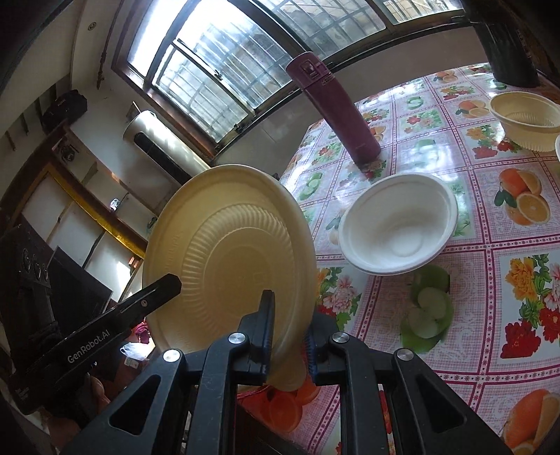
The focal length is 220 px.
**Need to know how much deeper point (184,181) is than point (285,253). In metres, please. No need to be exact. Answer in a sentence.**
Relative to point (285,253), point (184,181) is further back by 1.60 meters.

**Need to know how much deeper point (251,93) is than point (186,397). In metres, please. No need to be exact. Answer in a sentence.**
Relative to point (186,397), point (251,93) is further back by 1.40 meters.

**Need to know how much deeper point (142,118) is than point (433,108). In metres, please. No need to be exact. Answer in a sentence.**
Relative to point (433,108), point (142,118) is further back by 1.05 meters.

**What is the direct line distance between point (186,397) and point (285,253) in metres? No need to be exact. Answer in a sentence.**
The estimated distance from point (285,253) to point (186,397) is 0.10 meters.

